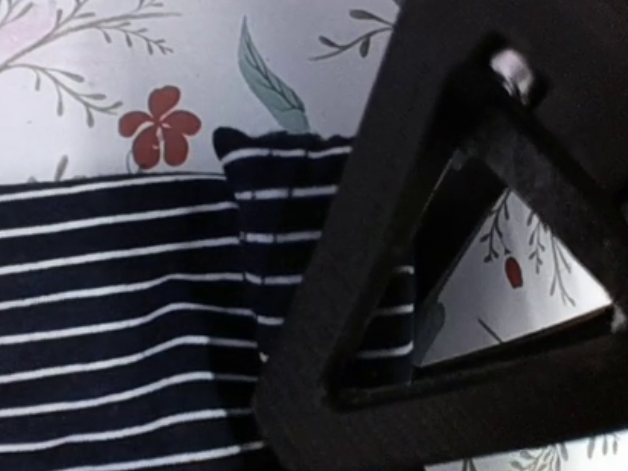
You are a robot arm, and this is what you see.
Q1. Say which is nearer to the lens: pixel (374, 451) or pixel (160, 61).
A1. pixel (374, 451)

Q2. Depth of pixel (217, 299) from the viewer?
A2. ~9.7 centimetres

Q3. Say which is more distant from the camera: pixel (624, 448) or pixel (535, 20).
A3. pixel (624, 448)

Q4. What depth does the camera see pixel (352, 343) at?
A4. ~7.2 centimetres

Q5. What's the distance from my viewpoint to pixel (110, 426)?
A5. ~8.5 centimetres

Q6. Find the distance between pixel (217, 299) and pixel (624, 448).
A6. ~13.2 centimetres

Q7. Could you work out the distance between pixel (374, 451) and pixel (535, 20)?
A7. ~5.6 centimetres

